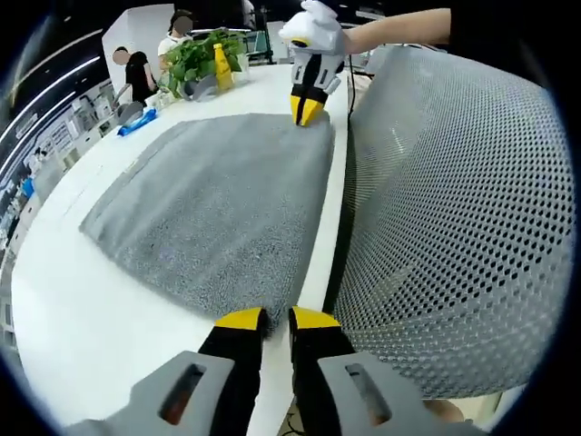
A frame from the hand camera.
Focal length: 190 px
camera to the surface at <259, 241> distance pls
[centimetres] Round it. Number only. 16
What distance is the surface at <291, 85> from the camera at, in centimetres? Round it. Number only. 56
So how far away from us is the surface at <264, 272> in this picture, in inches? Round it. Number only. 5
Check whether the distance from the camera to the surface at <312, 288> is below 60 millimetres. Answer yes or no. No
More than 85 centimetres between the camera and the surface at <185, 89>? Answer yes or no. No
